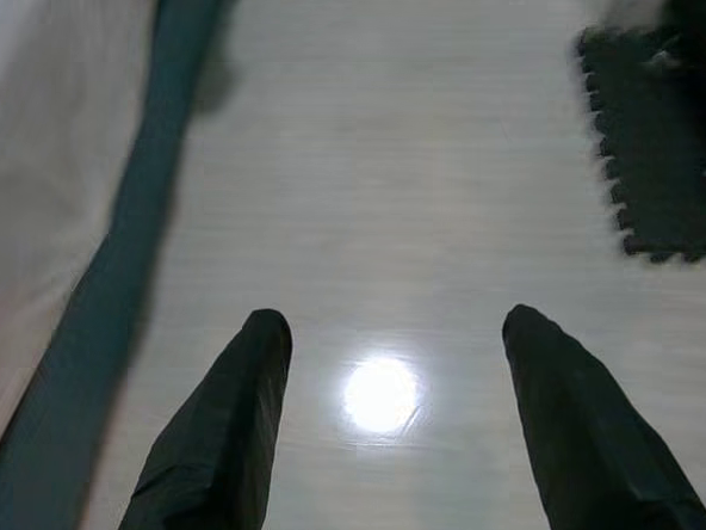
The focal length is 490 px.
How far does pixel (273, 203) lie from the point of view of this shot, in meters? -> 0.805
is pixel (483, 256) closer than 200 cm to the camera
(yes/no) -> yes
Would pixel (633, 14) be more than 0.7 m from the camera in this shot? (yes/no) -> yes
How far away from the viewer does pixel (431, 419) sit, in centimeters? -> 64.3
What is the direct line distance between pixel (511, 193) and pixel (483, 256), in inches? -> 4.7
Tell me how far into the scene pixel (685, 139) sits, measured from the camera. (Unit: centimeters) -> 78.9
